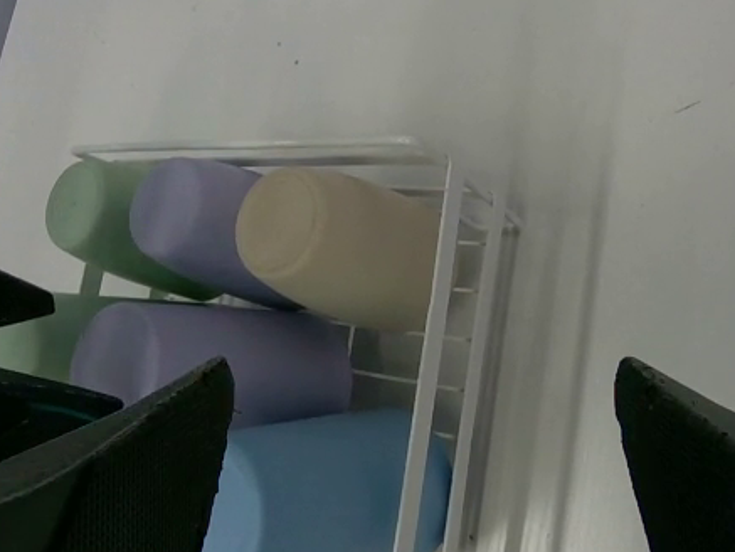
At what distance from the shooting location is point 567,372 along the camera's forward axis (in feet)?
1.177

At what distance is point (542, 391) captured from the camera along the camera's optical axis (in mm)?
365

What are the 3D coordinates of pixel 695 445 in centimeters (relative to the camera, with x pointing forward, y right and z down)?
(9.9, 5.2, 2.7)

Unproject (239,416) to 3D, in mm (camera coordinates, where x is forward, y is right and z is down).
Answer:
(321, -61, 67)

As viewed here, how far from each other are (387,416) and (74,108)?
1.738 feet

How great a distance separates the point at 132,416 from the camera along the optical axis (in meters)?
0.112

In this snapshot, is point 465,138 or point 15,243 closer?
point 465,138

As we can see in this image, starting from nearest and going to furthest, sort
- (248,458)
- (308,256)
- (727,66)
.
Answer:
(248,458)
(308,256)
(727,66)

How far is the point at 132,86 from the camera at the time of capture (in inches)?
25.59

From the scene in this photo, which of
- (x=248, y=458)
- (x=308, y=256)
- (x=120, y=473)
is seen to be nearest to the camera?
(x=120, y=473)

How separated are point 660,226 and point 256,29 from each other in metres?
0.379

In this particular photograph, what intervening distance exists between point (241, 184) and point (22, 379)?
5.58 inches

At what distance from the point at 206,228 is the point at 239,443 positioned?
0.118 m

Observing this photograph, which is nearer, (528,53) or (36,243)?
(528,53)

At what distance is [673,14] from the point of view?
0.365m

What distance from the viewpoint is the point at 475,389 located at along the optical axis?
352 mm

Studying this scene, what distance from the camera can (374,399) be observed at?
1.393 feet

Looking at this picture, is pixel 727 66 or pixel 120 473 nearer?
pixel 120 473

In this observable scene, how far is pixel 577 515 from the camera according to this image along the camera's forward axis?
1.114 feet

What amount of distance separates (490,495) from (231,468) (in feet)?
0.577

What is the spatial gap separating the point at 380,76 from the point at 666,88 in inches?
7.96

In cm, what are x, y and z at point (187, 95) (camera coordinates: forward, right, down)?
(59.8, -15.8, -16.0)

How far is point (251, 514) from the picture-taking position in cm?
24.4
